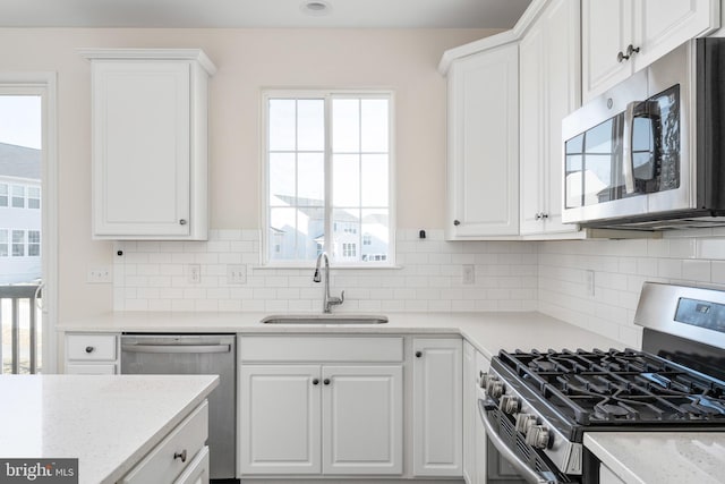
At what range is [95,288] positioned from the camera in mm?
3148

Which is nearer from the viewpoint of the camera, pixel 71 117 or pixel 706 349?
pixel 706 349

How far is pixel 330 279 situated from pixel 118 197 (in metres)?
1.35

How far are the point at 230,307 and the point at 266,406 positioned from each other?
0.80 metres

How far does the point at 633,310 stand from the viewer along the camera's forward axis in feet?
6.57

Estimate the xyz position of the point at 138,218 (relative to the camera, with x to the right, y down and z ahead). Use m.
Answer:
(-1.31, -0.14, 2.85)

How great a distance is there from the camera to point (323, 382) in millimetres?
2541

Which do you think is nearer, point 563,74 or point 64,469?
point 64,469

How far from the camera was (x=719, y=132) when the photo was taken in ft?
3.52

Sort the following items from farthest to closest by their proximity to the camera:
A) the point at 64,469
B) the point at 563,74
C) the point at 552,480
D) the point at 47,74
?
the point at 47,74
the point at 563,74
the point at 552,480
the point at 64,469

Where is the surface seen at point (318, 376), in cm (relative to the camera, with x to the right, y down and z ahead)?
(-23, 71, 255)

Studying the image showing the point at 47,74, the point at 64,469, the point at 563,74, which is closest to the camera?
the point at 64,469

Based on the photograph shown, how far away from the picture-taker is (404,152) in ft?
10.3

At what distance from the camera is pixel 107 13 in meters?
2.94

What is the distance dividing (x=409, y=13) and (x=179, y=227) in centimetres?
187

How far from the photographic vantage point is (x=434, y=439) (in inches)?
101

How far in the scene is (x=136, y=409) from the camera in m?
1.24

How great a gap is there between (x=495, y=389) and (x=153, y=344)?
1820mm

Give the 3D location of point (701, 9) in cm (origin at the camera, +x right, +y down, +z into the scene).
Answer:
(82, -56, 117)

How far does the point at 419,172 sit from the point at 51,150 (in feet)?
7.78

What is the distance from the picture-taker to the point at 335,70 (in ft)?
10.3

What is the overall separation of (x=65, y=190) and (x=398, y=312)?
7.48 ft

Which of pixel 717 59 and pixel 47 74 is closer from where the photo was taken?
pixel 717 59
